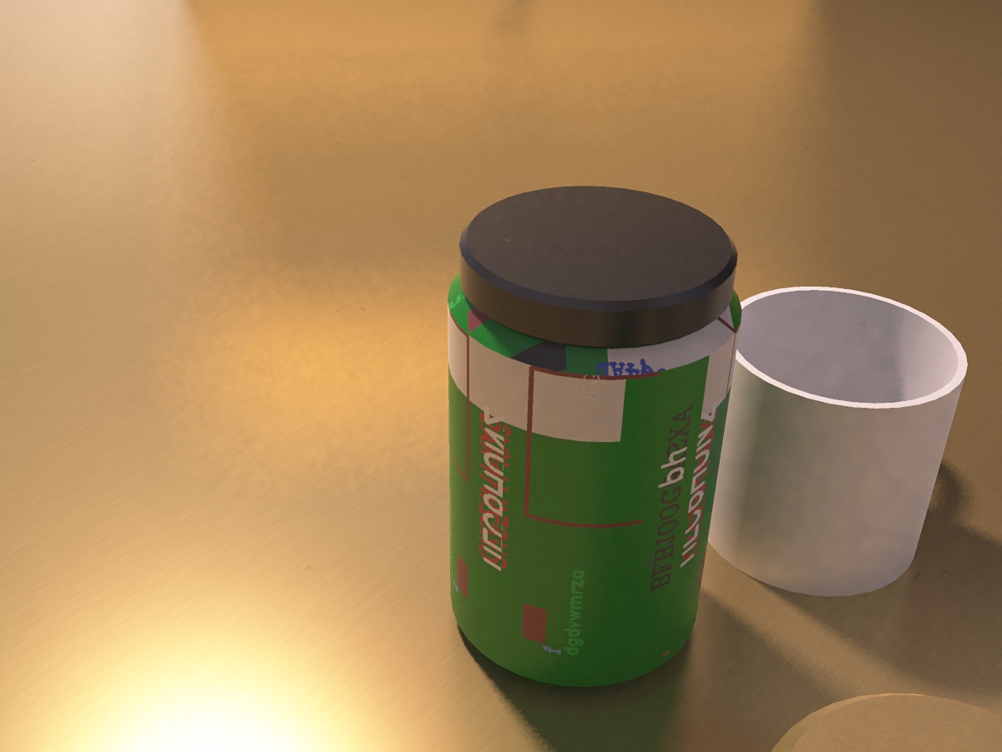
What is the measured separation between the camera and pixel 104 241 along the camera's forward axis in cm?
65.6

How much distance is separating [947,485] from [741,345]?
11.6 centimetres

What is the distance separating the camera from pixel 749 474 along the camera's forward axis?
405 mm

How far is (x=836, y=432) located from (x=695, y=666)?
0.093 metres

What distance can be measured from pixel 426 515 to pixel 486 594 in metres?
0.091

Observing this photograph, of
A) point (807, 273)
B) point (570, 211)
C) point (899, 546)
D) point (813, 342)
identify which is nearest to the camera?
point (570, 211)

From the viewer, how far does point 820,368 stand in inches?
18.05

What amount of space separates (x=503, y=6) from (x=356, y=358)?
0.682m

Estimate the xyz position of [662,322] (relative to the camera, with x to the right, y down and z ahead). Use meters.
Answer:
(0.044, -0.015, 0.302)

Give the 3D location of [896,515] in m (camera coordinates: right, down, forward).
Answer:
(0.141, 0.050, 0.400)

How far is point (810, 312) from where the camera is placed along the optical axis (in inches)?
17.54

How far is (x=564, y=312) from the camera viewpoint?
0.299 m

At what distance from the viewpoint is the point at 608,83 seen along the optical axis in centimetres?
92.2

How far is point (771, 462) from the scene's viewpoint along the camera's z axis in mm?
395

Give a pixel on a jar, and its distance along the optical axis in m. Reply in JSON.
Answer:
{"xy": [586, 427], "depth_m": 0.313}

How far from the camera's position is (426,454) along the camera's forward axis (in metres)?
0.485

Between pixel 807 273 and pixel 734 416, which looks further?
pixel 807 273

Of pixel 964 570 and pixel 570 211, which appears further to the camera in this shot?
pixel 964 570
